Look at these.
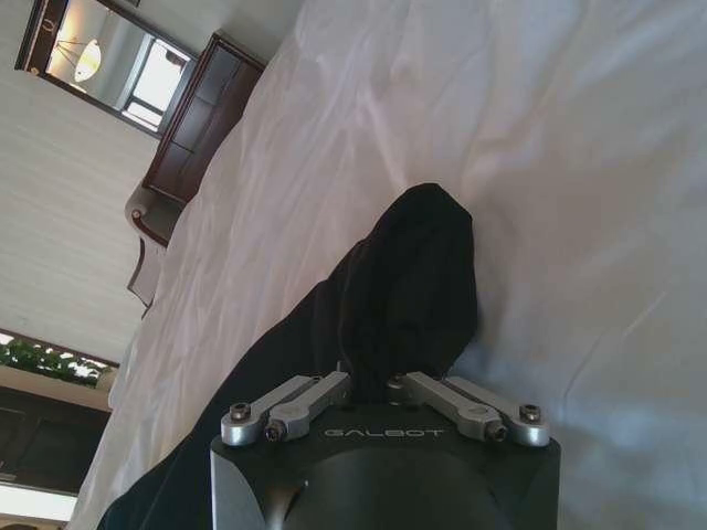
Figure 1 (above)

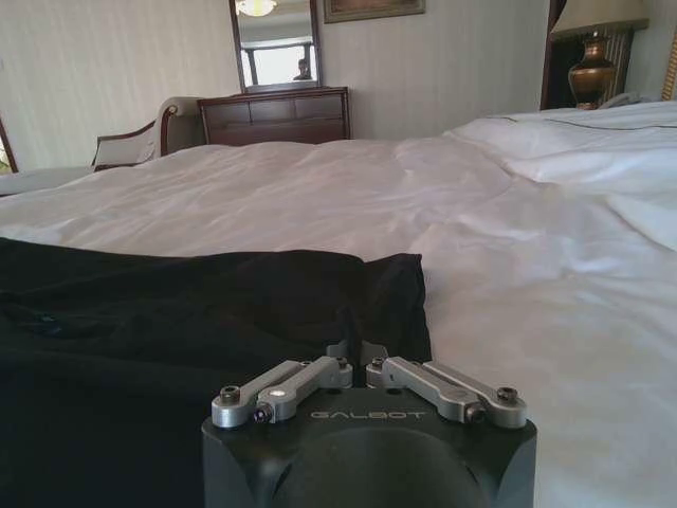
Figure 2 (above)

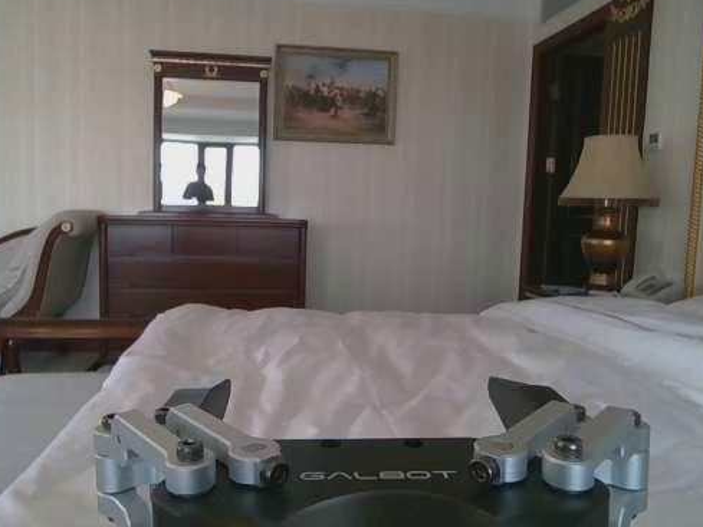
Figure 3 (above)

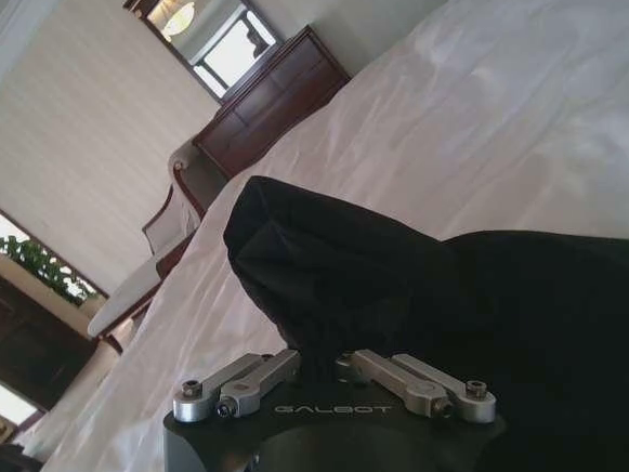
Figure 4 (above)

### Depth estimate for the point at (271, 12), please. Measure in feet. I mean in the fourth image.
Approximately 10.4 feet.

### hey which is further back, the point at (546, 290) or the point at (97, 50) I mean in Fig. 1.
The point at (97, 50).

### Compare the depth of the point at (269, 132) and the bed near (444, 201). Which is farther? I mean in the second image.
The point at (269, 132).

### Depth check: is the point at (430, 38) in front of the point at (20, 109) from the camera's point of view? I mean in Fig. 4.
Yes.

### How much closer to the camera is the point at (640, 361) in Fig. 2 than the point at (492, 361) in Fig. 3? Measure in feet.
3.3 feet.

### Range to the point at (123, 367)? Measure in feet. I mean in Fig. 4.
Approximately 2.5 feet.

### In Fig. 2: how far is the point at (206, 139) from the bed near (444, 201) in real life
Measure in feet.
Approximately 9.9 feet.

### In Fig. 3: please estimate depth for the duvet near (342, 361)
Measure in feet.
Approximately 3.8 feet.

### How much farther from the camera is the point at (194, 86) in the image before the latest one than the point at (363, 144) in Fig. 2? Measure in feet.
6.7 feet.

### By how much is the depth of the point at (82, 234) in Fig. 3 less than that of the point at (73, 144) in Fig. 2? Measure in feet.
3.0 feet.

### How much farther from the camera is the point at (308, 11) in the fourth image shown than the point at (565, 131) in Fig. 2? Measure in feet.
7.6 feet.

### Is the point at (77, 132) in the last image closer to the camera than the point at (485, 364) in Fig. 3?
No.

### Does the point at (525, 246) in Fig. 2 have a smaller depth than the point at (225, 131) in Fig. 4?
Yes.

